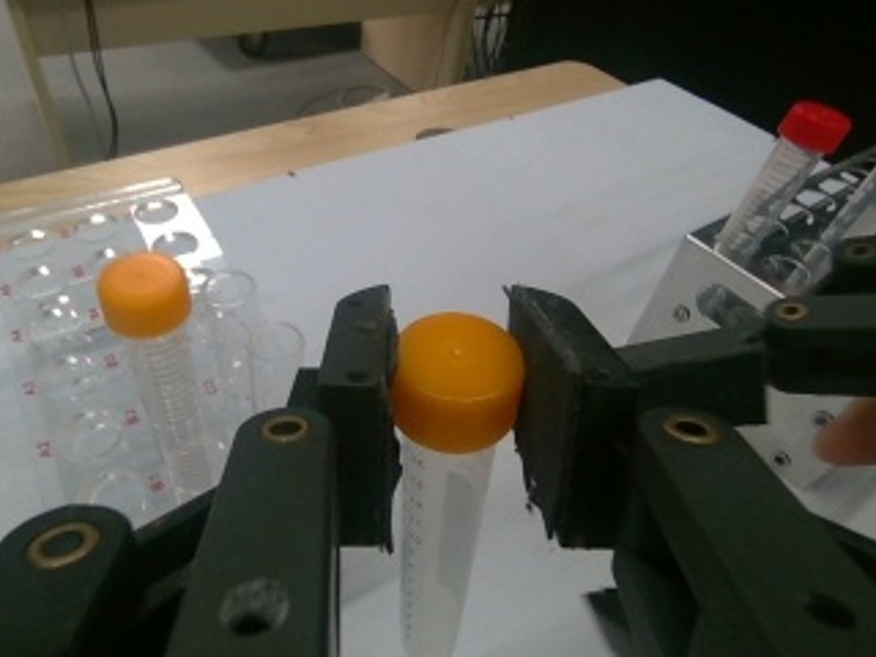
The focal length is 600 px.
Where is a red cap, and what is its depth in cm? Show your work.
Location: (814, 127)
Edge pixels: (788, 113), (842, 140)
Span in pixels = √((842 - 788)² + (140 - 113)²) = 60 px
Physical span ≈ 2.1 cm
Distance = focal length × physical span / span in pixels = 600 × 2.1 / 60 = 21.0 cm
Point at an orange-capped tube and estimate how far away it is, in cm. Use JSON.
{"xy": [458, 376], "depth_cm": 9.3}
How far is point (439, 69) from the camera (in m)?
1.85
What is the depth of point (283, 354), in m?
0.15
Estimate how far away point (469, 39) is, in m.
1.76
